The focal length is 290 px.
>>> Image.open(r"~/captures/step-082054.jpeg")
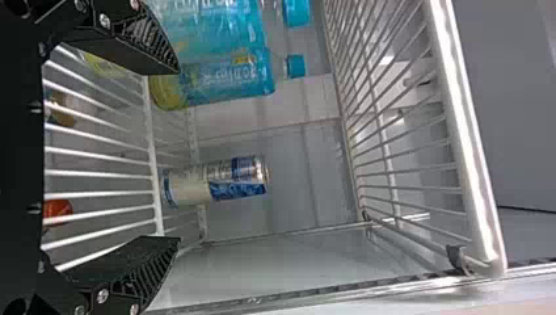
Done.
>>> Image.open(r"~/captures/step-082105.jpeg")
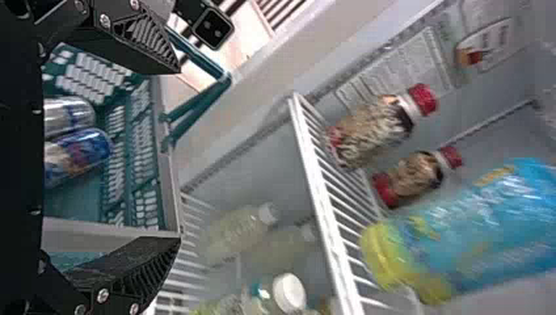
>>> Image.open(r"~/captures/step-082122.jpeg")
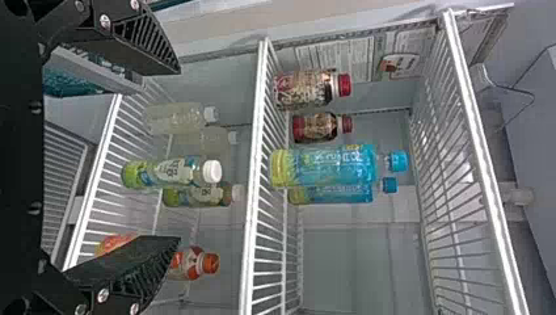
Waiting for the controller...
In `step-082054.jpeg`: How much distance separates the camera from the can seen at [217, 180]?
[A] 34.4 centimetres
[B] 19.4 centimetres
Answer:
[A] 34.4 centimetres
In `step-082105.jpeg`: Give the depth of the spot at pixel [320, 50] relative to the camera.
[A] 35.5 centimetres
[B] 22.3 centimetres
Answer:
[A] 35.5 centimetres
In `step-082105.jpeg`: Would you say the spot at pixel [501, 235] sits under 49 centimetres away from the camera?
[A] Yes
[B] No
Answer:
[A] Yes
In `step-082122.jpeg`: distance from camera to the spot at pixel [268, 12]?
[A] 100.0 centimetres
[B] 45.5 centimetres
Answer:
[B] 45.5 centimetres
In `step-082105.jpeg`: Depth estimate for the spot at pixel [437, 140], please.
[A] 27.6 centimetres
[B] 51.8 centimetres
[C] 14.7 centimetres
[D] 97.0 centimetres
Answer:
[B] 51.8 centimetres
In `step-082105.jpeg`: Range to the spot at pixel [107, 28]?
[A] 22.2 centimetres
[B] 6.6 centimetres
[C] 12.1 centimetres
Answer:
[C] 12.1 centimetres
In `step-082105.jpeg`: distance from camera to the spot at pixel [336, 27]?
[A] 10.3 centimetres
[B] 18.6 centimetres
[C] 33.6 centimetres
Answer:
[C] 33.6 centimetres
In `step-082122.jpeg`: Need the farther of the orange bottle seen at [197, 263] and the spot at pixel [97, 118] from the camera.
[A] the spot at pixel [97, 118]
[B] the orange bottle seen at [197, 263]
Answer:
[A] the spot at pixel [97, 118]
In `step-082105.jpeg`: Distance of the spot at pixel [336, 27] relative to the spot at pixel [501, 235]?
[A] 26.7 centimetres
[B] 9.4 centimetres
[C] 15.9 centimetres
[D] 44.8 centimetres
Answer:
[A] 26.7 centimetres
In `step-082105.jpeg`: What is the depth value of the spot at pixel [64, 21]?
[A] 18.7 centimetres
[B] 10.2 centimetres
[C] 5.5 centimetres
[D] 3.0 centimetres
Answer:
[B] 10.2 centimetres
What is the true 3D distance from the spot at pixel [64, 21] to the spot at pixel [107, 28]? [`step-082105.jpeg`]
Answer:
2.1 centimetres.
